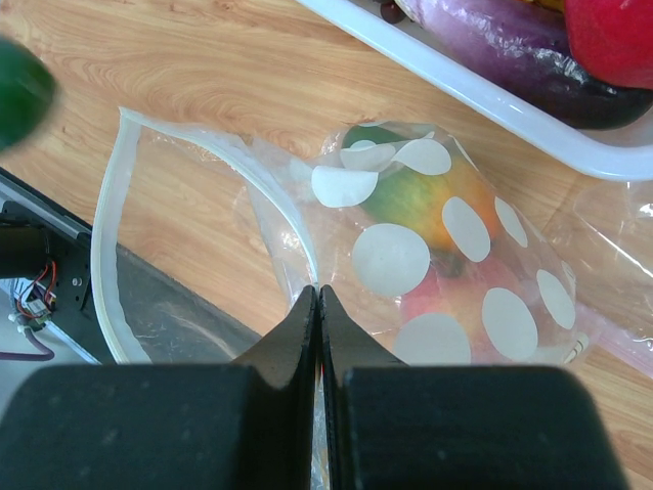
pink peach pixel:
[465, 296]
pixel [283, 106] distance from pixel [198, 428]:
13.7 inches
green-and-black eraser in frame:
NO
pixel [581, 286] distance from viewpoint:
9.8 inches
